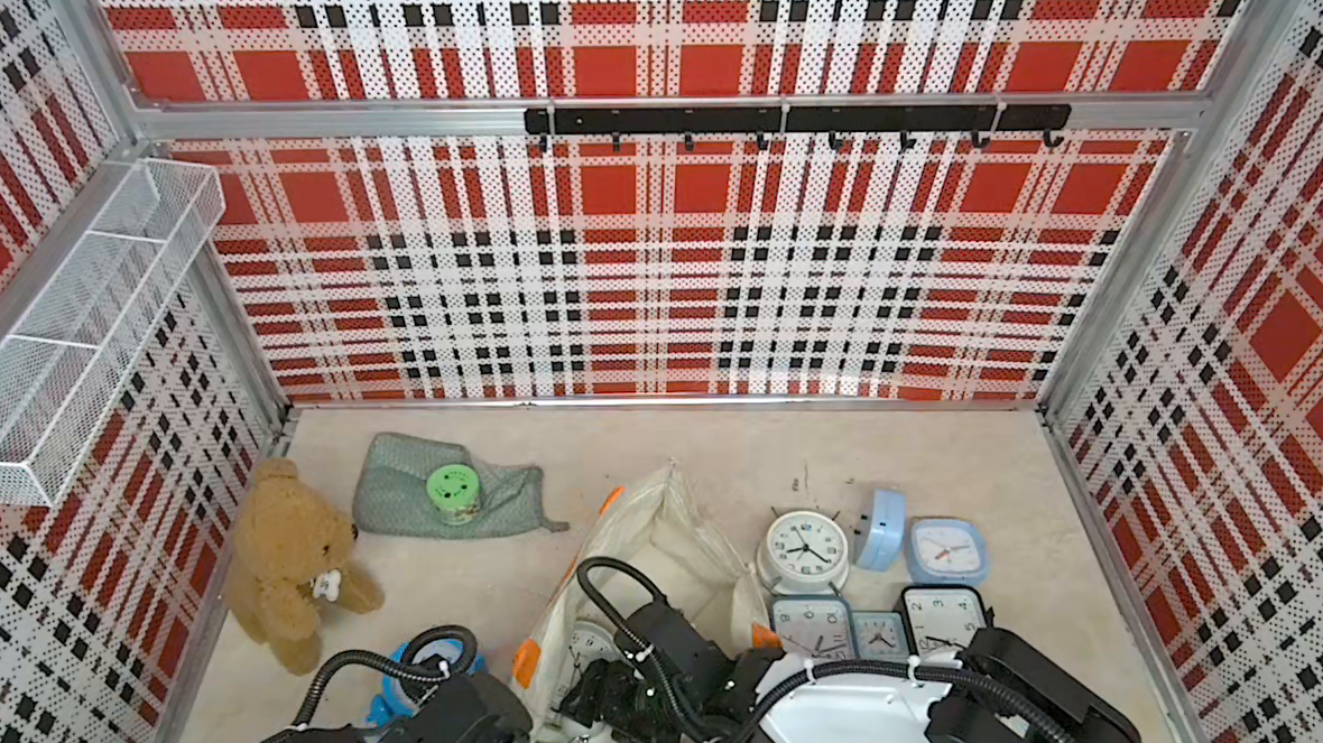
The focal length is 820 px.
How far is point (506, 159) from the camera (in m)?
0.973
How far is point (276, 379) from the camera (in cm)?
123.0
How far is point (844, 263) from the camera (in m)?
1.109
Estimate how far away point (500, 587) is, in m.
1.069
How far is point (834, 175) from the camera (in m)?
0.997
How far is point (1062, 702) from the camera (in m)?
0.508
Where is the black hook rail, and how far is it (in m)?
(982, 120), 0.906 m
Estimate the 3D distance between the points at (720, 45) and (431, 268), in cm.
46.1
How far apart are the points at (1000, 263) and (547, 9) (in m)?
0.658
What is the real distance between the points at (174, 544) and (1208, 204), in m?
1.294
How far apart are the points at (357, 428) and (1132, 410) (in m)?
1.083
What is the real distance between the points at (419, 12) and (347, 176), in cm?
22.1
